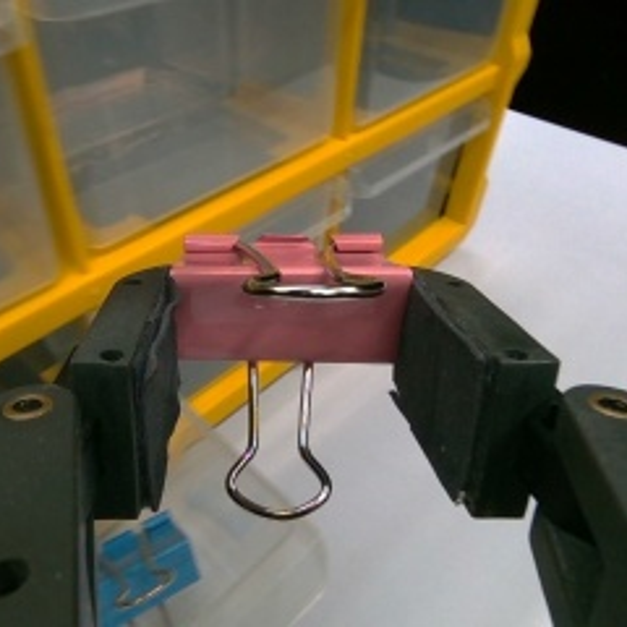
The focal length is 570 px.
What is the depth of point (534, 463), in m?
0.07
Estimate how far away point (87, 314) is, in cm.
17.7
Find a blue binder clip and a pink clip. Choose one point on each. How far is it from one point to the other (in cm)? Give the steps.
Blue binder clip: pixel (155, 565), depth ≈ 17.7 cm
Pink clip: pixel (236, 325), depth ≈ 9.9 cm
Offset in the image plane ≈ 8.1 cm
Depth offset = 17.7 - 9.9 = 7.8 cm
Straight-line distance = √(offset in the image plane² + depth offset²) = √(8.1² + 7.8²) = 11.2 cm
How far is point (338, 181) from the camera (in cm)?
23.6
